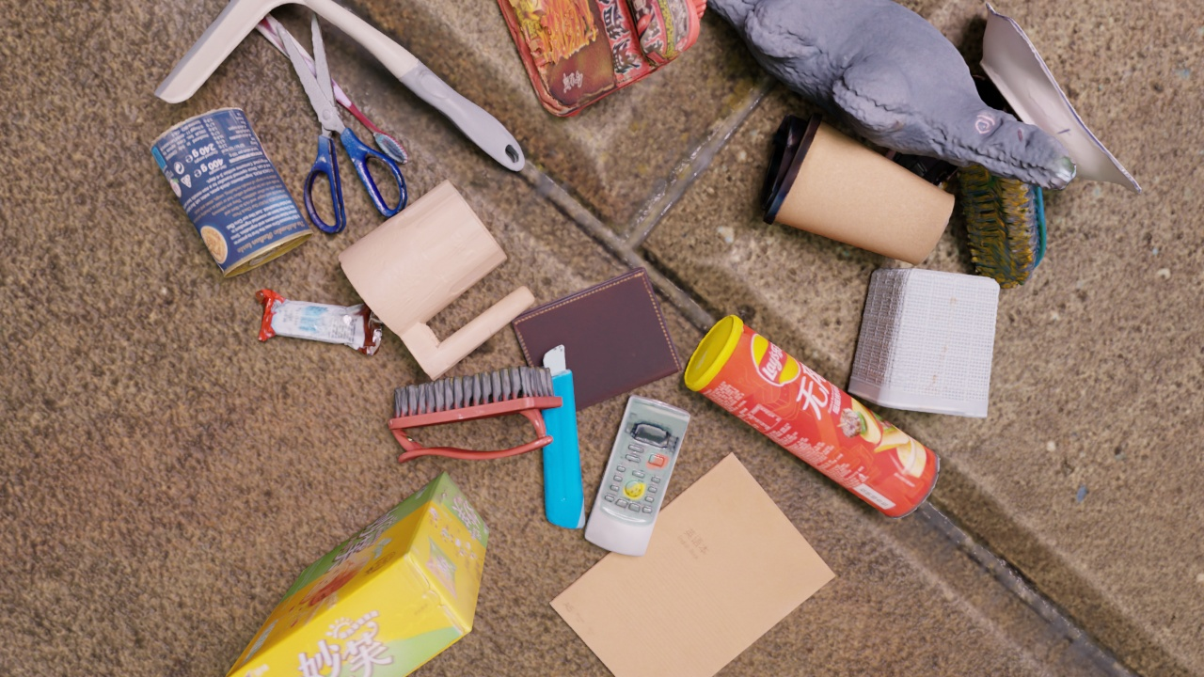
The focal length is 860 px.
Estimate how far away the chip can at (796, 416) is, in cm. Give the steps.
Opposite edges: (699, 342), (931, 491)
Real span across the view ≈ 23.1 cm
Apparent span = √((931 − 699)² + (491 − 342)²) = 276 px
Depth = focal length × real span ÷ apparent span = 860 × 23.1 ÷ 276 = 72.0 cm
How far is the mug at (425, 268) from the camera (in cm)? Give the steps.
Opposite edges: (386, 220), (481, 345)
Real span across the view ≈ 12.3 cm
Apparent span = √((481 − 386)² + (345 − 220)²) = 157 px
Depth = focal length × real span ÷ apparent span = 860 × 12.3 ÷ 157 = 67.4 cm
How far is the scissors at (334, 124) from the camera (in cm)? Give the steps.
Opposite edges: (280, 22), (330, 234)
Real span across the view ≈ 17.2 cm
Apparent span = √((330 − 280)² + (234 − 22)²) = 218 px
Depth = focal length × real span ÷ apparent span = 860 × 17.2 ÷ 218 = 67.9 cm
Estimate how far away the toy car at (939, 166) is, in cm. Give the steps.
Opposite edges: (910, 171), (999, 91)
Real span across the view ≈ 9.9 cm
Apparent span = √((999 − 910)² + (171 − 91)²) = 120 px
Depth = focal length × real span ÷ apparent span = 860 × 9.9 ÷ 120 = 71.0 cm
